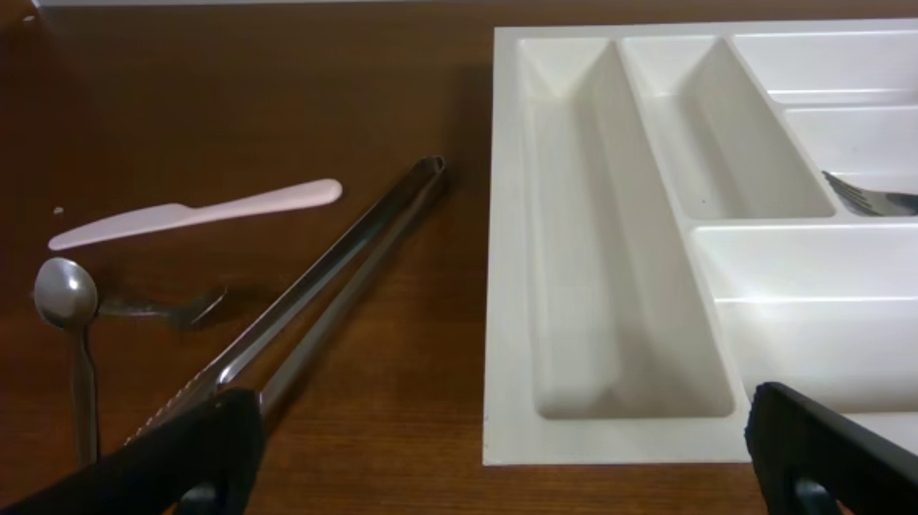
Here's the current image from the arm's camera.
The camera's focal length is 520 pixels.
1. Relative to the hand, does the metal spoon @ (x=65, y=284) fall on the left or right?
Left
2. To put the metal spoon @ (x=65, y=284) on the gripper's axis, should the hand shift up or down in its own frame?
Down
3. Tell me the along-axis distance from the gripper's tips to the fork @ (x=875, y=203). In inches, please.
9.0 inches
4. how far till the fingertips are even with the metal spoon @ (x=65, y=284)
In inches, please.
6.1 inches
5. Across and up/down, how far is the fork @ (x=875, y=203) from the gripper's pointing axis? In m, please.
Right by 0.233 metres; down by 0.055 metres
